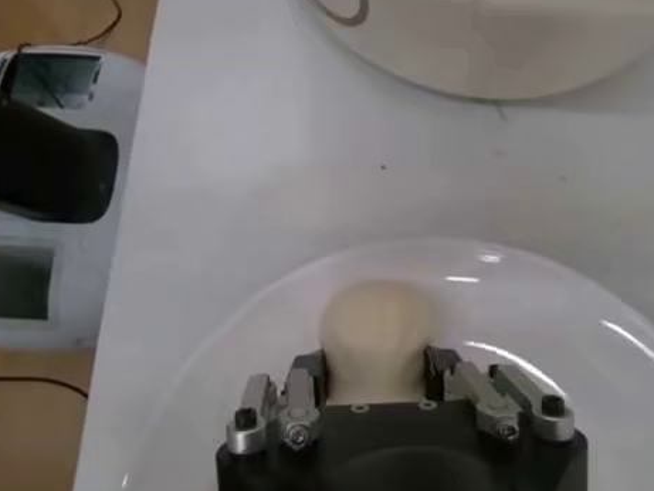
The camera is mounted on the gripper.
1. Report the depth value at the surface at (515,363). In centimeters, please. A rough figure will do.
about 24 cm
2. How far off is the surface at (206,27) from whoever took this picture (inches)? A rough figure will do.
about 12 in
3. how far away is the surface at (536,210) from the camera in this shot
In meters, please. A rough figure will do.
about 0.28 m
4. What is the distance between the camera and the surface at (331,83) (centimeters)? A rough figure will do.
about 30 cm
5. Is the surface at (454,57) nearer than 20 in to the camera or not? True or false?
true
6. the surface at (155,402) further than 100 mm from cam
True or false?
true
